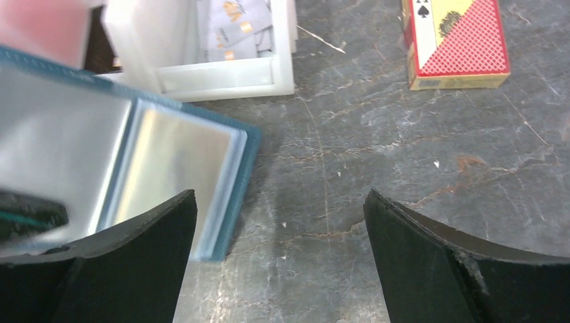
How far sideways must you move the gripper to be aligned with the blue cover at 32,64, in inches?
left: 4.4 inches
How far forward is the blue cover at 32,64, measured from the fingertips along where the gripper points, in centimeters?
about 3.5 centimeters
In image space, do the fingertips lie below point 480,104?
yes
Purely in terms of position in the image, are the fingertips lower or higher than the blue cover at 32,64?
lower
